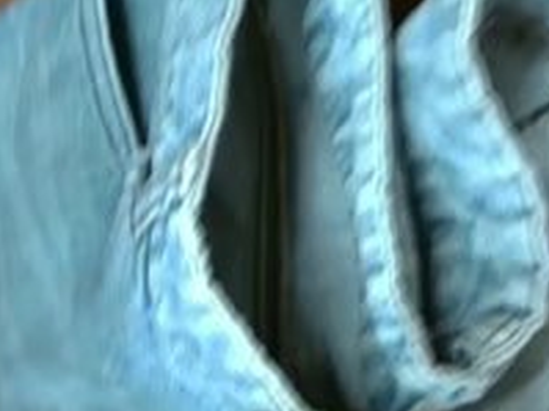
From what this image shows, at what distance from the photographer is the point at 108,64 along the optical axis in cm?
27.9

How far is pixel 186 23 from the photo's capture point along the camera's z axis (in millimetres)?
228

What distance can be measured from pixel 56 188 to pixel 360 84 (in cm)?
12.3

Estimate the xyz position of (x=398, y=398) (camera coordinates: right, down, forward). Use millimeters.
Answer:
(30, 47, 217)

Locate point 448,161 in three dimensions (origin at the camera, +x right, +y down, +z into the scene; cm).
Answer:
(4.2, -1.1, 21.8)

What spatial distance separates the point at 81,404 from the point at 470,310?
0.143m

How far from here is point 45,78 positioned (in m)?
0.300

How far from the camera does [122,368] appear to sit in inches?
11.17

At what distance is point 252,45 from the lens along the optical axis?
246mm

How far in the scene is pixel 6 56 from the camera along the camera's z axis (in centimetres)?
31.3

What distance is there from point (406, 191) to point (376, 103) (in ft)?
0.080

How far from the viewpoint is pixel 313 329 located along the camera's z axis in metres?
0.239

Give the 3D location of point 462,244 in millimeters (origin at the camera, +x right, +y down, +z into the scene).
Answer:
(47, 10, 223)

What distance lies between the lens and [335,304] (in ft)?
0.764

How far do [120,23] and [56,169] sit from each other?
0.054 m

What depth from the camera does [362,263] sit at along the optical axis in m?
0.224
